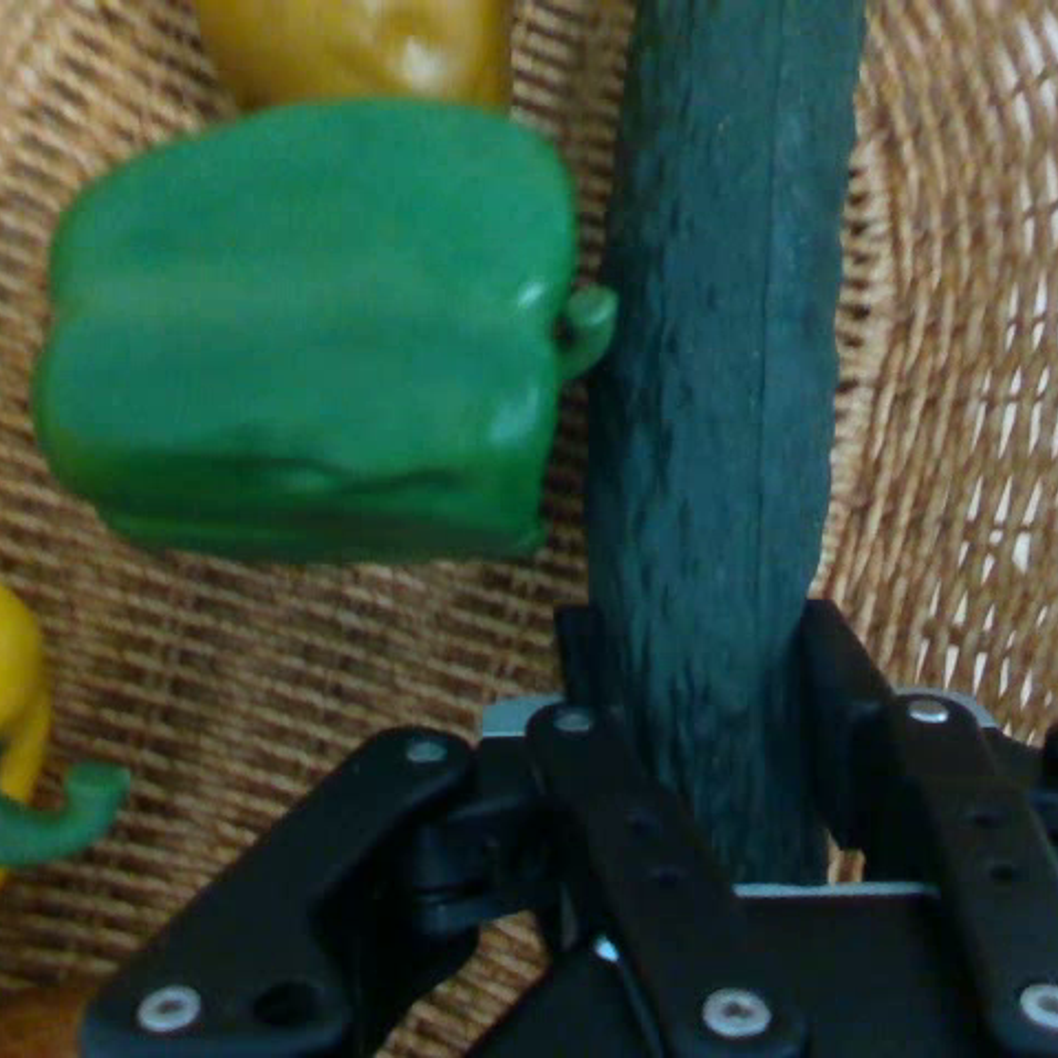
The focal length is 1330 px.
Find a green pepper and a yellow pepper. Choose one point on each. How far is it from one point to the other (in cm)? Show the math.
Green pepper: at (322, 329), depth ≈ 18.3 cm
Yellow pepper: at (278, 49), depth ≈ 21.2 cm
Gap across the image ≈ 4.9 cm
Depth gap = 21.2 - 18.3 = 2.9 cm
Distance = √(gap across the image² + depth gap²) = √(4.9² + 2.9²) = 5.7 cm
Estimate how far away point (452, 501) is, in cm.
18.8
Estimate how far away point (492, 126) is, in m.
0.188
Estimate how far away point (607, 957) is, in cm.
10.8
